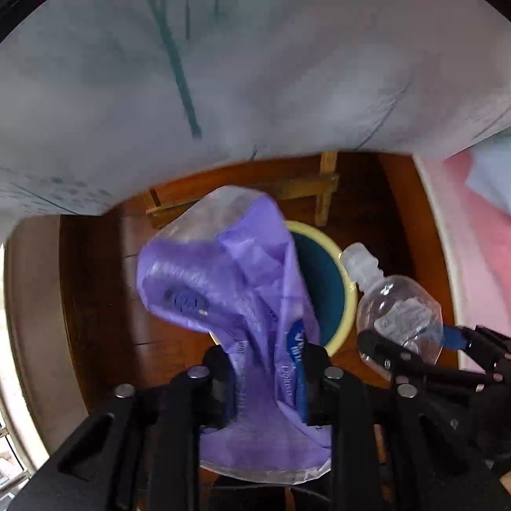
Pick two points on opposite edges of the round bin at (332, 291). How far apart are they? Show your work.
True span ≈ 18.6 cm
Opposite edges: (312, 227), (345, 339)
Span in the image = √((345 - 312)² + (339 - 227)²) = 117 px
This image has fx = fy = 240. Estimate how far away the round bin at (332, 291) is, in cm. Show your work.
Distance from the camera = focal length × true span / span in the image = 240 × 18.6 / 117 = 38.2 cm
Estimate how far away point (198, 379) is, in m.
0.076
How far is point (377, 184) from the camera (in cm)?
65.7
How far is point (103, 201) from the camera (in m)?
0.137
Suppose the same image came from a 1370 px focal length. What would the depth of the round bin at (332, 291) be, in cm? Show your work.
Distance from the camera = focal length × true span / span in the image = 1370 × 18.6 / 117 = 217.8 cm
